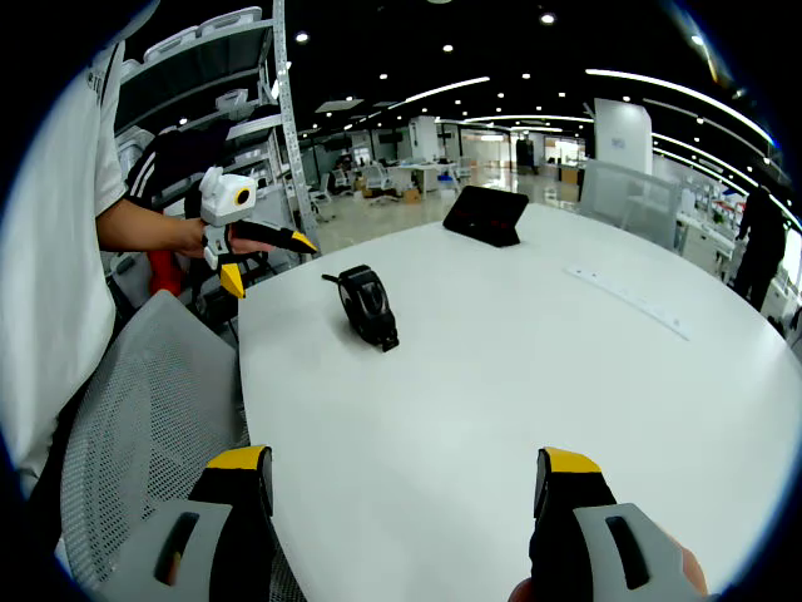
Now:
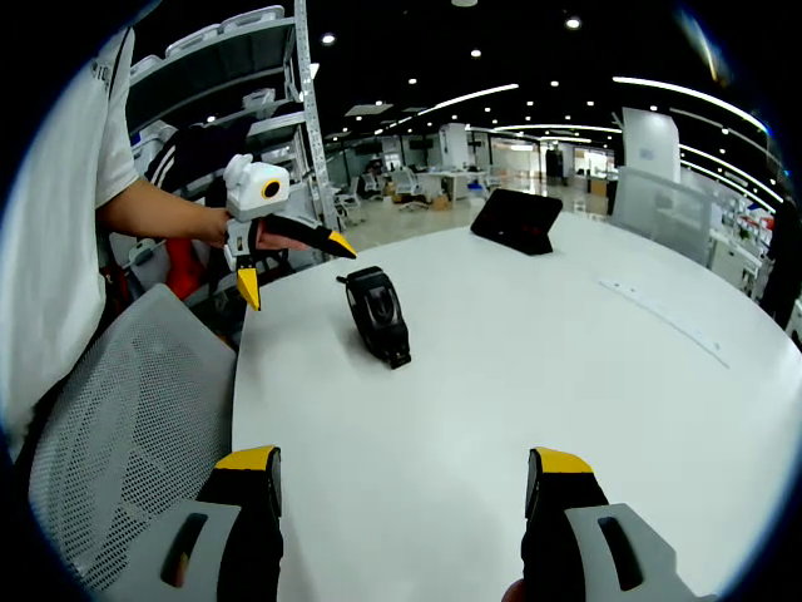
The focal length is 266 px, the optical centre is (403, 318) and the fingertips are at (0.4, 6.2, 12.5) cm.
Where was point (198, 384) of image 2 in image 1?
[206, 381]
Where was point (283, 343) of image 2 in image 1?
[280, 336]
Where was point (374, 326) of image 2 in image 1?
[367, 317]
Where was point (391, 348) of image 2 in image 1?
[383, 334]
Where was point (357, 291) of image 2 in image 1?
[351, 287]
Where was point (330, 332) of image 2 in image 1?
[322, 324]
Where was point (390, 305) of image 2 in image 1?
[379, 298]
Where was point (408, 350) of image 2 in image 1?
[396, 334]
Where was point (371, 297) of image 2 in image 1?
[364, 292]
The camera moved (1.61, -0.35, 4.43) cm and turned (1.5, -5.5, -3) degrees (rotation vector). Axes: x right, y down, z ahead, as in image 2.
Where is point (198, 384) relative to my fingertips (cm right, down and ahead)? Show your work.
Same point in image 1: (206, 381)
Lens distortion: too large to triangulate
Depth ≈ 23.7 cm
Right of the camera ≈ -24.1 cm
Down from the camera ≈ 7.7 cm
From the fingertips = (right, down, depth) − fingertips = (-24.1, 7.7, 23.7) − (0.4, 6.2, 12.5) = (-24.5, 1.5, 11.2) cm
Between the fingers? no
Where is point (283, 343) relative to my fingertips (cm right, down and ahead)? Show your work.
Same point in image 1: (280, 336)
Lens distortion: small
Corrected for the turn = (280, 336) rotated by (-1.5, 5.5, 3) degrees = (309, 337)
Disparity in x = 309 − 283 = 26 px
Pixels from centre = 309 − 403 = -94 px
Depth = (focal length × move right − pixels from centre × move ahead) / disparity = (266 × 1.61 − (-94) × 4.43) / 26 = (428.26 − (-416.42)) / 26 = 844.68 / 26 = 32.5 cm
Right of the camera ≈ -15.8 cm
Down from the camera ≈ 3.2 cm
From the fingertips = (right, down, depth) − fingertips = (-15.8, 3.2, 32.5) − (0.4, 6.2, 12.5) = (-16.2, -3.0, 20.0) cm
Between the fingers? no
